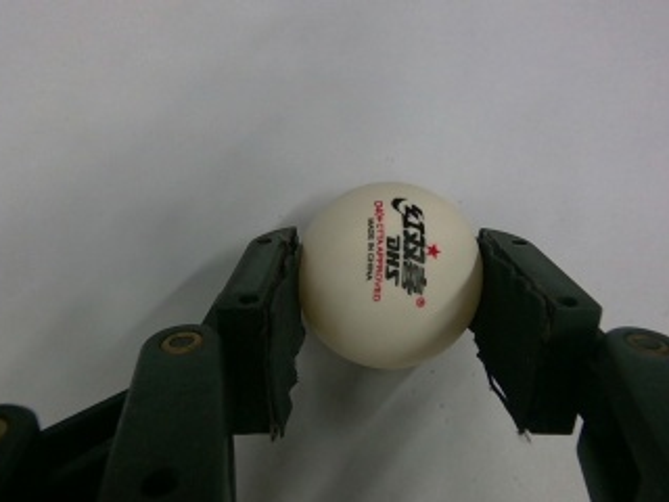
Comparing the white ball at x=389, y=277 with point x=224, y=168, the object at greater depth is point x=224, y=168.
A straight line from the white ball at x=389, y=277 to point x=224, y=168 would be 0.065m long.
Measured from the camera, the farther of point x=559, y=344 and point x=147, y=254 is point x=147, y=254.
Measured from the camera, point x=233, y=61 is 0.127m away.
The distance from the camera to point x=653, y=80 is 0.135m.
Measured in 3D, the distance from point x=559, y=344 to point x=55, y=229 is 0.117m.
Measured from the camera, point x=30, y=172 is 0.118m away.
